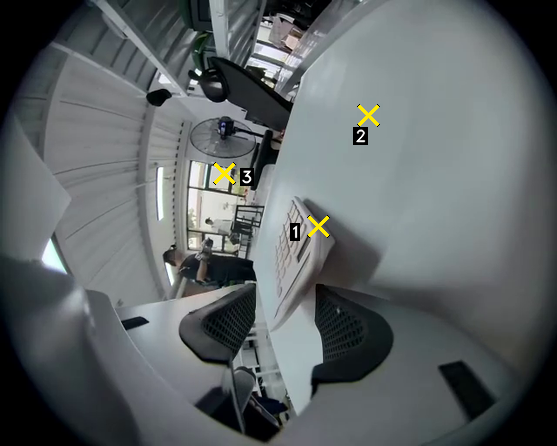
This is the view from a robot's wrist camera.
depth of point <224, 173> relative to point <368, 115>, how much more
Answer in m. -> About 4.09 metres.
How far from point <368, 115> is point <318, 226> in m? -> About 0.12 metres.
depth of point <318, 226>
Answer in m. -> About 0.12 metres.
